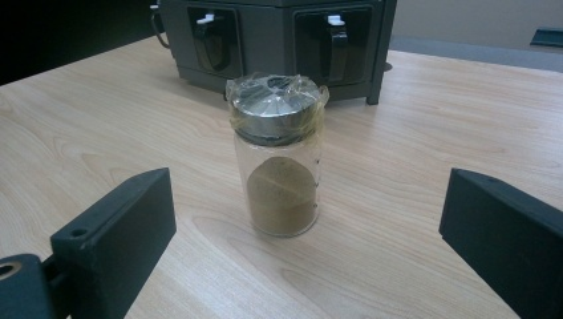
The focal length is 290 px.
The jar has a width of six centimetres.
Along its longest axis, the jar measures twelve centimetres.
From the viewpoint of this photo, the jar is eighteen centimetres away.
